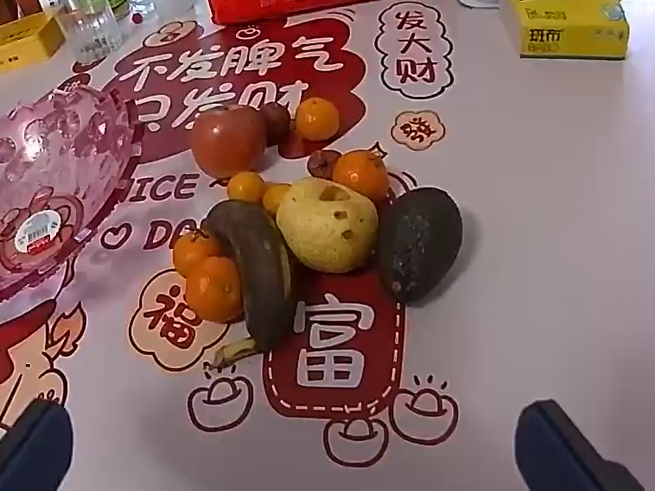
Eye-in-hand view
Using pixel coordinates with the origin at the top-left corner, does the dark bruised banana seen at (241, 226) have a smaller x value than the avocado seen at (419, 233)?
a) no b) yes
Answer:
b
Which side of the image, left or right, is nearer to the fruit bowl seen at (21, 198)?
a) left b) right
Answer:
a
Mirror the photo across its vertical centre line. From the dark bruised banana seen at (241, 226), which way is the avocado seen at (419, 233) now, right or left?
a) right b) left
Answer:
b
